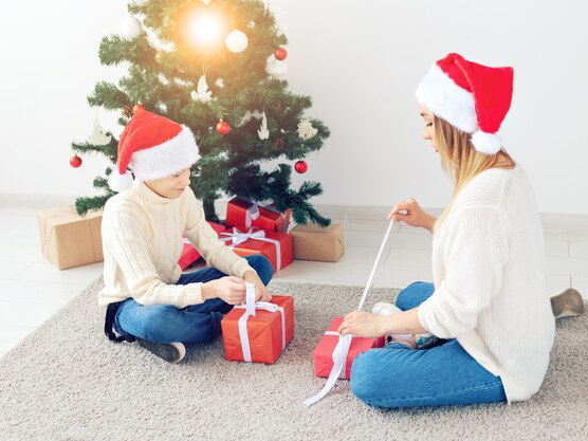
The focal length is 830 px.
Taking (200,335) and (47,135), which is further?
(47,135)

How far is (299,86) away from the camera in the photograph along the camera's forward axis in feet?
10.7

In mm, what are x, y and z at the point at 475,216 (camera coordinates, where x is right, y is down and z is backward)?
(393, -9, -1792)

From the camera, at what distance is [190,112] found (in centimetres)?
271

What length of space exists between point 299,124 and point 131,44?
623 millimetres

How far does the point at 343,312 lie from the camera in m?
2.52

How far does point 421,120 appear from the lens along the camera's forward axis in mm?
3193

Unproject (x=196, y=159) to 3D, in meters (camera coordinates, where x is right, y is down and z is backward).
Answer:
(-0.27, -0.17, -2.25)

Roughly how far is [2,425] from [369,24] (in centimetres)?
196

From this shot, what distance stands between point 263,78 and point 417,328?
126cm

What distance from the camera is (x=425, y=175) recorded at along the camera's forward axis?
326cm

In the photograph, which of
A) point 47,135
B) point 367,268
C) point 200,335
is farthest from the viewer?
point 47,135

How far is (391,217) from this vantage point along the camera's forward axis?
2.20m

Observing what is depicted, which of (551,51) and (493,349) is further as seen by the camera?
(551,51)

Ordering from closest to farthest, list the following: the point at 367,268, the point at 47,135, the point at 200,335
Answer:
1. the point at 200,335
2. the point at 367,268
3. the point at 47,135

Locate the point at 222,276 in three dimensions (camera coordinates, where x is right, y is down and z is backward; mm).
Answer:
(-214, 168, -2478)

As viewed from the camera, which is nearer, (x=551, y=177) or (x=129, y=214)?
(x=129, y=214)

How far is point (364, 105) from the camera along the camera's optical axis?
324 centimetres

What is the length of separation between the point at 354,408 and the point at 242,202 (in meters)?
1.18

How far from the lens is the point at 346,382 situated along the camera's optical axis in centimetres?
210

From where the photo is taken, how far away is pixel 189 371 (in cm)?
219

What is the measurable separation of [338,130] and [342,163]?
0.13 m

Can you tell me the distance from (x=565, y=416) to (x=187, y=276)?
1127 millimetres
